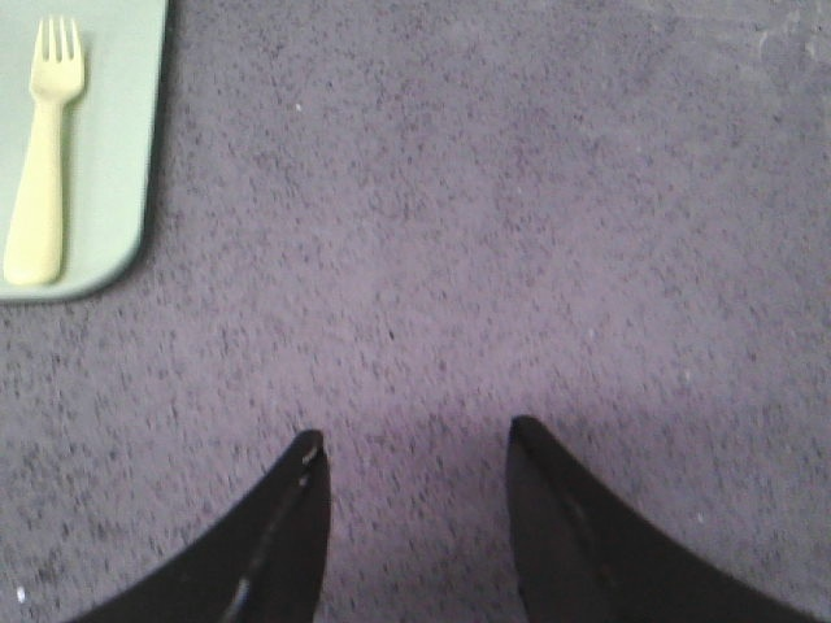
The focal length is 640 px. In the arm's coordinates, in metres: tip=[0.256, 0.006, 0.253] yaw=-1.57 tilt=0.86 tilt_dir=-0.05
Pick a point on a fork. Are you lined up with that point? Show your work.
Fork: at (35, 232)
Going straight down, the gripper lands at: (407, 562)
Gap right in the image ≈ -0.163 m
Gap up in the image ≈ 0.135 m
Image right, in the arm's axes = (cos(yaw), sin(yaw)) = (cos(-1.57), sin(-1.57)) = (0.001, -1.000)
Image up, in the arm's axes = (-sin(yaw), cos(yaw)) = (1.000, 0.001)
Move = gap right × image right + gap up × image up = -0.163 × (0.001, -1.000) + 0.135 × (1.000, 0.001) = (0.135, 0.163) m
New position = tip + move = (0.256, 0.006) + (0.135, 0.163) = (0.391, 0.169) m
Length of the move = √(0.135² + 0.163²) = 0.212 m
Lined up (within 0.02 m)? 0.212 ≥ 0.02, so no
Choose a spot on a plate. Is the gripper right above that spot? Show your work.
Plate: at (108, 123)
Going straight down, the gripper lands at: (407, 562)
Gap right in the image ≈ -0.148 m
Gap up in the image ≈ 0.203 m
Image right, in the arm's axes = (cos(yaw), sin(yaw)) = (cos(-1.57), sin(-1.57)) = (0.001, -1.000)
Image up, in the arm's axes = (-sin(yaw), cos(yaw)) = (1.000, 0.001)
Move = gap right × image right + gap up × image up = -0.148 × (0.001, -1.000) + 0.203 × (1.000, 0.001) = (0.203, 0.148) m
New position = tip + move = (0.256, 0.006) + (0.203, 0.148) = (0.459, 0.154) m
Length of the move = √(0.203² + 0.148²) = 0.251 m
Lined up (within 0.02 m)? 0.251 ≥ 0.02, so no
